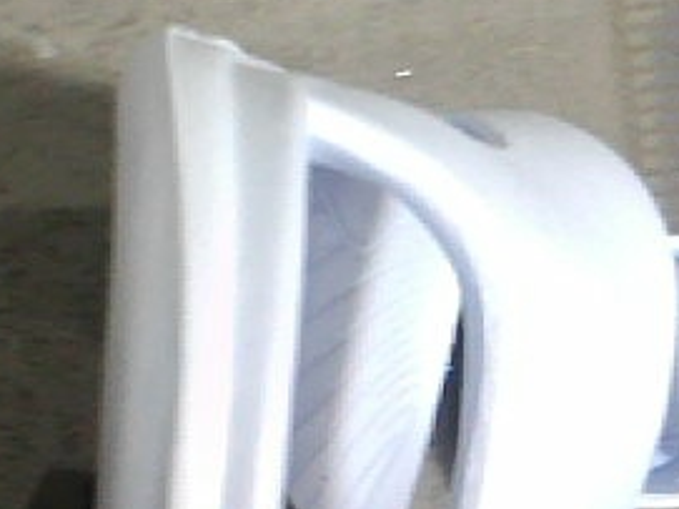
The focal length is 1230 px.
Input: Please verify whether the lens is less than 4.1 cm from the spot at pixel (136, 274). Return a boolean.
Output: false
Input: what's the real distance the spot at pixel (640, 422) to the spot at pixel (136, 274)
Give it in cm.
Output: Looks like 11.9 cm.
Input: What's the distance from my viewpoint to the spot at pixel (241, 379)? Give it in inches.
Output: Around 3.9 in.
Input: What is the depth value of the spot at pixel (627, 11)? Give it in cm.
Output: Its depth is about 58.7 cm.
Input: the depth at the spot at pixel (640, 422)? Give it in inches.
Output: I'd say 7.8 in.
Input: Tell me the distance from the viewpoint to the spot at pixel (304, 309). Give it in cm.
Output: The spot at pixel (304, 309) sits about 19.8 cm away.
